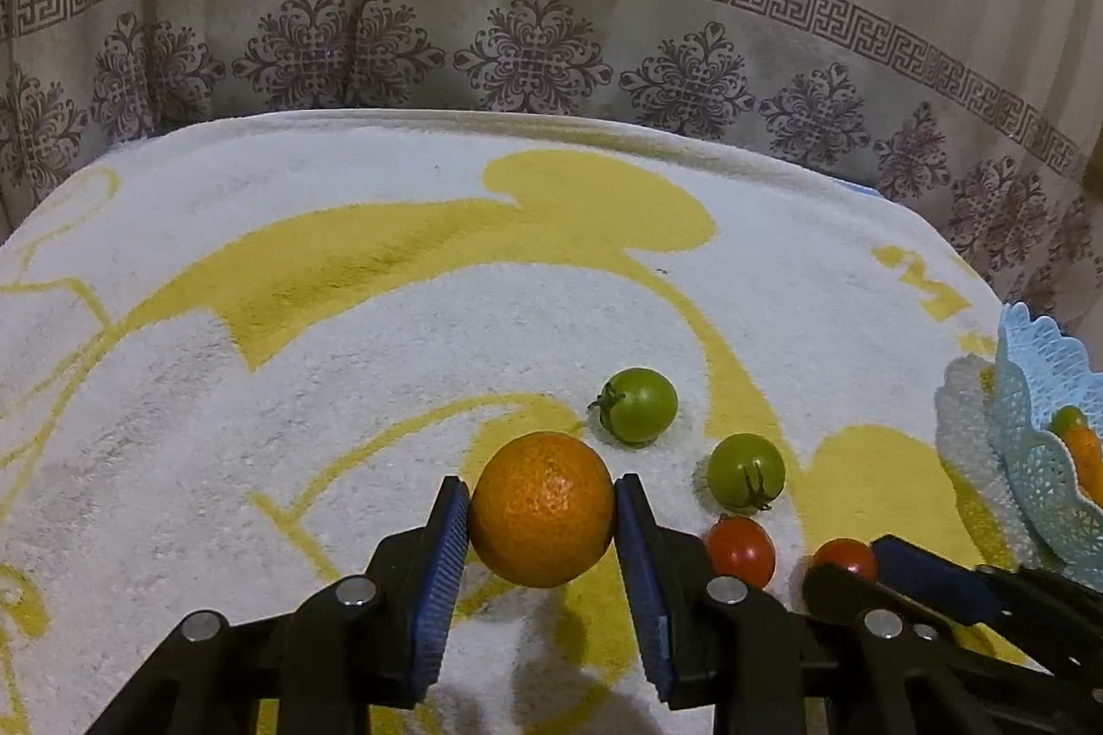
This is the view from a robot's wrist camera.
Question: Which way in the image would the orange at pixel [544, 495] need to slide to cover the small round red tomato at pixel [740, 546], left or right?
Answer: Right

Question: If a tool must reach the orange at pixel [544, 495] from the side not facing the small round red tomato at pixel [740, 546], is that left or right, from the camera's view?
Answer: Left

